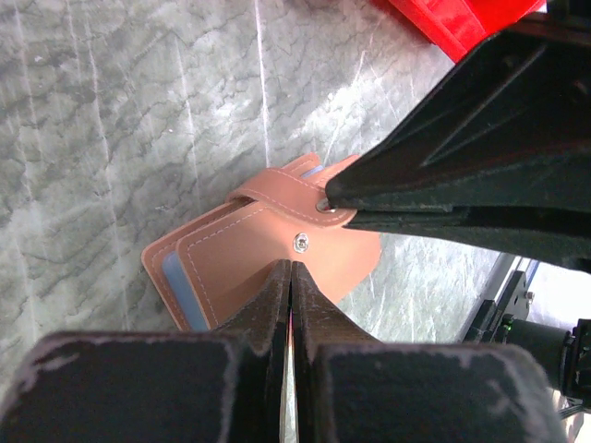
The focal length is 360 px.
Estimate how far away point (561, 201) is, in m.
0.082
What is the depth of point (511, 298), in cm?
41.6
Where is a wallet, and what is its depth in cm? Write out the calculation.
Position in the image: (208, 267)
Edge pixels: (148, 274), (349, 221)
Span in pixels = √((349 − 148)² + (274 − 221)²) = 208 px
Real span ≈ 7.6 cm
Depth = focal length × real span / span in pixels = 360 × 7.6 / 208 = 13.2 cm
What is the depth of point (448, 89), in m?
0.123
